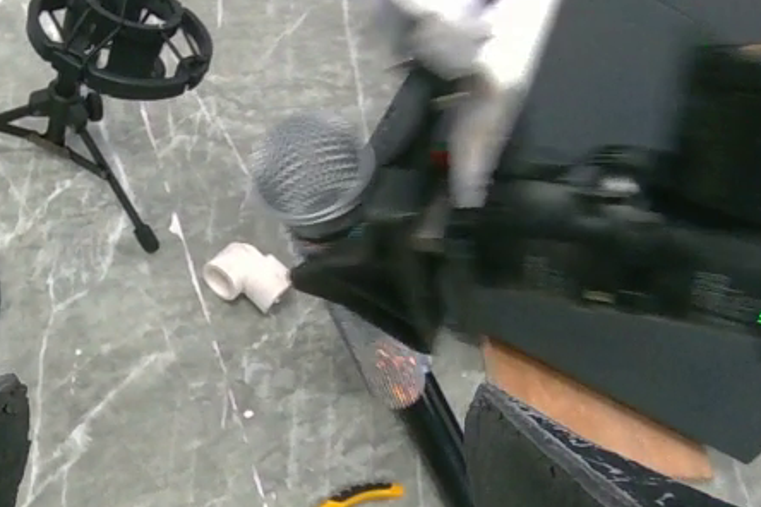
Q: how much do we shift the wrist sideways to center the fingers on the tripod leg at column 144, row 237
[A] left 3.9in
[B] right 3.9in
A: A
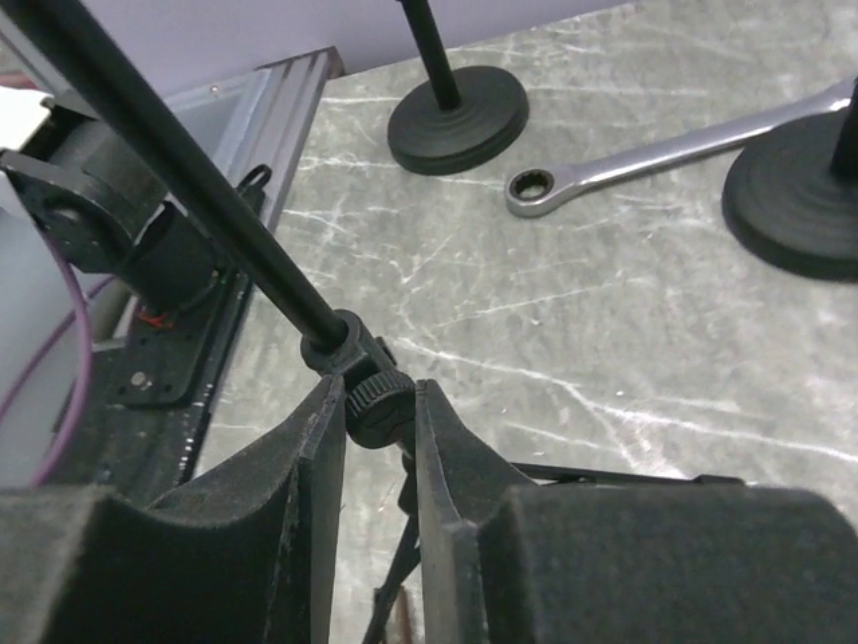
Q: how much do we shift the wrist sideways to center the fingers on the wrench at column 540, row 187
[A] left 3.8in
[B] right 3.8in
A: B
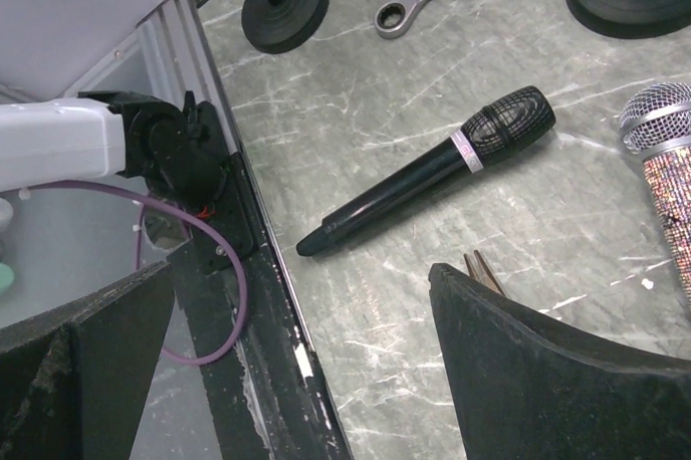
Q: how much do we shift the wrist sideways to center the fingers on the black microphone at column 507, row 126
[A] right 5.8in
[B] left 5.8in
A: A
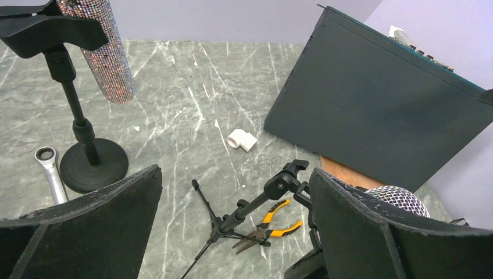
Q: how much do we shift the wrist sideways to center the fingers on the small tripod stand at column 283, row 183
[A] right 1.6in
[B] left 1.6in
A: A
